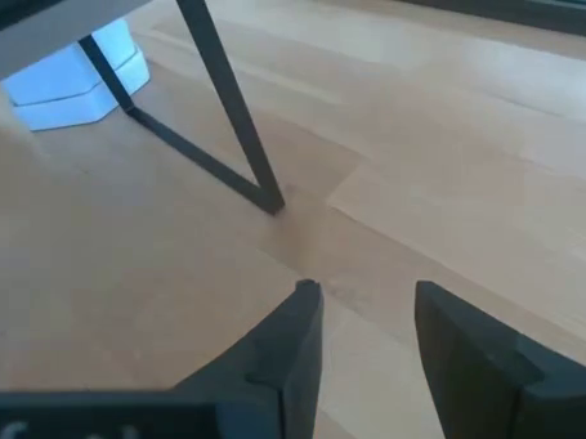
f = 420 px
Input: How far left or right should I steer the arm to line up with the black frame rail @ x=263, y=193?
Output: Left 54 mm
